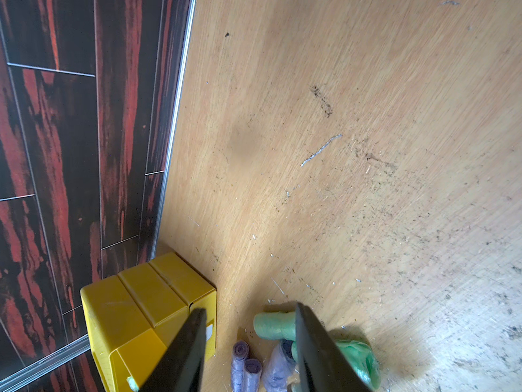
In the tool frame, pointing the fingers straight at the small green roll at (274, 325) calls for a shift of 1.8 inches to the right and 9.8 inches down.
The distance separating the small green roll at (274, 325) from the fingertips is 11.9 inches.
